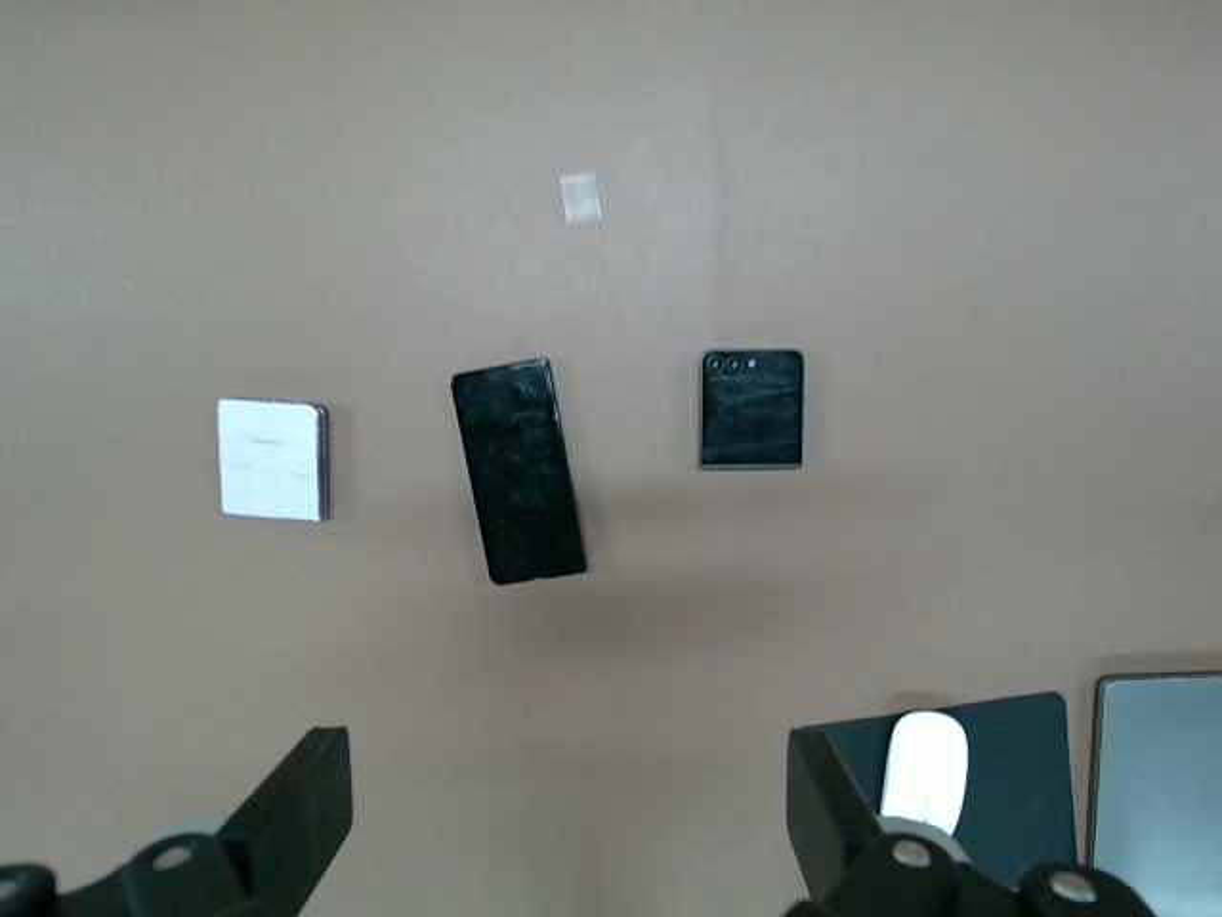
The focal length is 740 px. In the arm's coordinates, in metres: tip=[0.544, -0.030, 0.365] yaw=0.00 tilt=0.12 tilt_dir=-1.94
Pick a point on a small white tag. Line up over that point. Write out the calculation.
Small white tag: at (579, 190)
Going straight down, the gripper lands at: (625, 448)
Gap right in the picture ≈ -0.027 m
Gap up in the picture ≈ 0.177 m
Picture right, in the arm's axes = (cos(yaw), sin(yaw)) = (cos(0.00), sin(0.00)) = (1.000, 0.000)
Picture up, in the arm's axes = (-sin(yaw), cos(yaw)) = (0.000, 1.000)
Move = gap right × picture right + gap up × picture up = -0.027 × (1.000, 0.000) + 0.177 × (0.000, 1.000) = (-0.027, 0.177) m
New position = tip + move = (0.544, -0.030) + (-0.027, 0.177) = (0.517, 0.147) m
Length of the move = √((-0.027)² + 0.177²) = 0.179 m
Lined up to begin with (within 0.02 m)? 0.179 ≥ 0.02, so no
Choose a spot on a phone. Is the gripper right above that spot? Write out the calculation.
Phone: at (506, 409)
Going straight down, the gripper lands at: (625, 448)
Gap right in the picture ≈ -0.083 m
Gap up in the picture ≈ 0.030 m
Picture right, in the arm's axes = (cos(yaw), sin(yaw)) = (cos(0.00), sin(0.00)) = (1.000, 0.000)
Picture up, in the arm's axes = (-sin(yaw), cos(yaw)) = (0.000, 1.000)
Move = gap right × picture right + gap up × picture up = -0.083 × (1.000, 0.000) + 0.030 × (0.000, 1.000) = (-0.083, 0.030) m
New position = tip + move = (0.544, -0.030) + (-0.083, 0.030) = (0.461, 0.000) m
Length of the move = √((-0.083)² + 0.030²) = 0.088 m
Lined up (within 0.02 m)? 0.088 ≥ 0.02, so no
